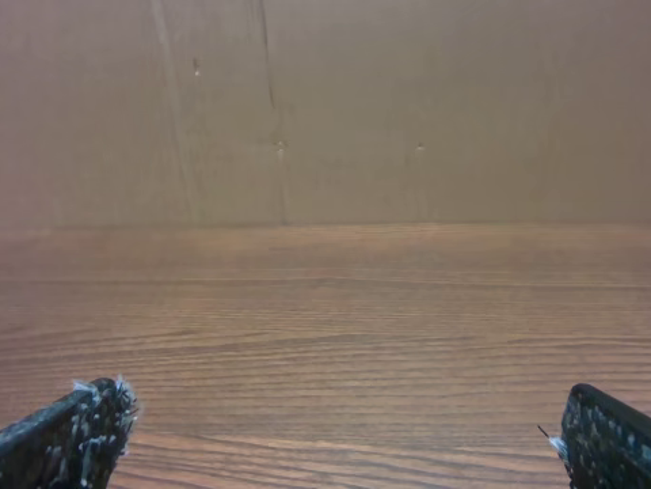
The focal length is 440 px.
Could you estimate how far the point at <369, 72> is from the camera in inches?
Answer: Along the camera's viewing axis, the point at <369, 72> is 21.6 inches out.
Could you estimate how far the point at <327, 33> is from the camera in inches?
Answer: Along the camera's viewing axis, the point at <327, 33> is 21.2 inches out.
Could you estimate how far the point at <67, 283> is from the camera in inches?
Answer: Along the camera's viewing axis, the point at <67, 283> is 21.6 inches out.
